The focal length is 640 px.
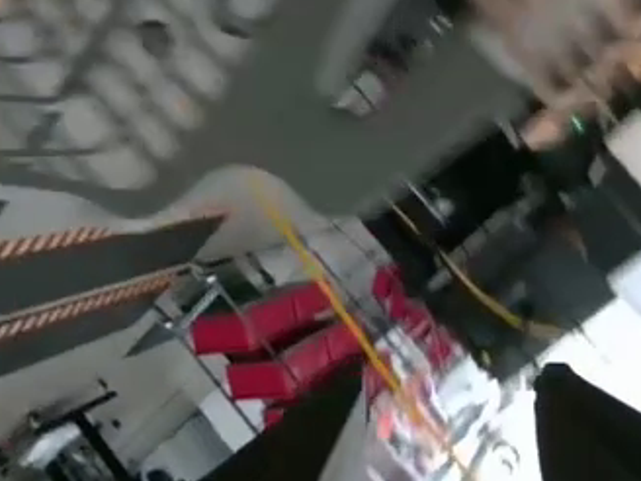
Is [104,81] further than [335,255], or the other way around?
[335,255]

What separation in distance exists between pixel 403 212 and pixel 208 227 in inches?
41.14

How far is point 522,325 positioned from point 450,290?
1.039ft

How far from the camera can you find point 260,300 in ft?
11.974

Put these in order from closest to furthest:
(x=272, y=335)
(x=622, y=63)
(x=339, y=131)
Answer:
(x=339, y=131), (x=622, y=63), (x=272, y=335)

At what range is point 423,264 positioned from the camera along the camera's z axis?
2576 millimetres

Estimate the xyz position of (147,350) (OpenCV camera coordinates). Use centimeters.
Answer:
(-105.4, 68.5, 396.8)

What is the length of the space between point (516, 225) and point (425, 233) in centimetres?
37.0

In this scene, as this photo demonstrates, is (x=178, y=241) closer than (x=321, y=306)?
Yes

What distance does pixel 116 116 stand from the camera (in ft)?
0.511

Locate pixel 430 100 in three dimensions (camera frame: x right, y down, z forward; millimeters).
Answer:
(25, -31, 140)

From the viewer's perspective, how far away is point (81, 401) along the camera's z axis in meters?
3.955

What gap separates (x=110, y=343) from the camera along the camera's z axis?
138.95 inches

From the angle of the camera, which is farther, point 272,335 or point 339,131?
point 272,335

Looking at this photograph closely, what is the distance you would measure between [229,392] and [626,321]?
213.4cm

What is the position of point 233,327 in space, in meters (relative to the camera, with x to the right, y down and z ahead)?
(-0.466, 0.479, 3.491)

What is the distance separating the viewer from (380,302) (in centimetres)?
430.8

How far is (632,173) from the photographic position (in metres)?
2.148

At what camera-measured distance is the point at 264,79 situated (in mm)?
152

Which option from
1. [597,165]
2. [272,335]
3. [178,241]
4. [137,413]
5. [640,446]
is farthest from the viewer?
[137,413]

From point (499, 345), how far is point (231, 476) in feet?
8.114

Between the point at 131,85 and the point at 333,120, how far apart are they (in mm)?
48

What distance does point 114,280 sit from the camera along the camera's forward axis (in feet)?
9.570
